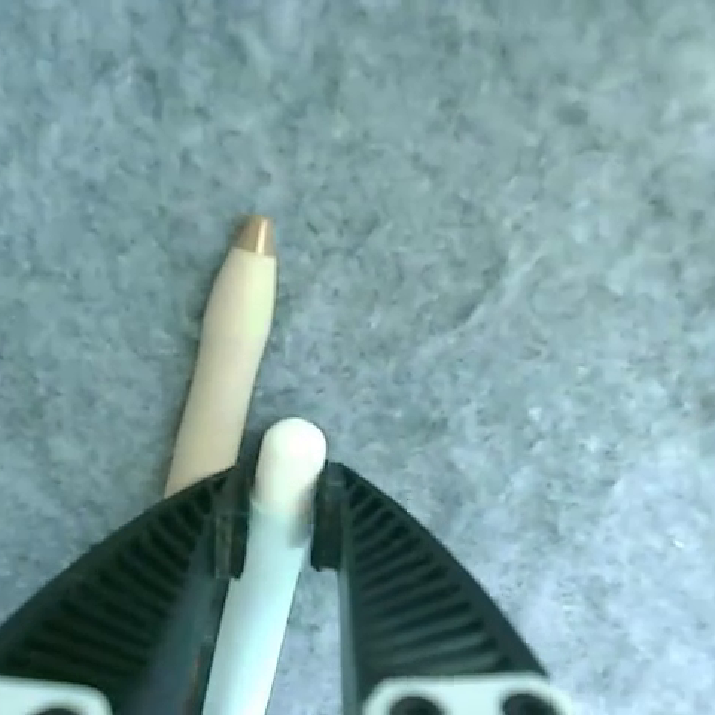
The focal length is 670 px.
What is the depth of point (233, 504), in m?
0.11
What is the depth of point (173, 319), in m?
0.11
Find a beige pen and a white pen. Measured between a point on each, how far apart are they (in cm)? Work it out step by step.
Beige pen: pixel (231, 344), depth ≈ 10.8 cm
White pen: pixel (283, 456), depth ≈ 11.5 cm
Gap in the image plane ≈ 2.1 cm
Depth gap = 11.5 - 10.8 = 0.7 cm
Straight-line distance = sqrt(gap in the image plane^2 + depth gap^2) = sqrt(2.1^2 + 0.7^2) = 2.2 cm
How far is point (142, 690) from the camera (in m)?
0.08
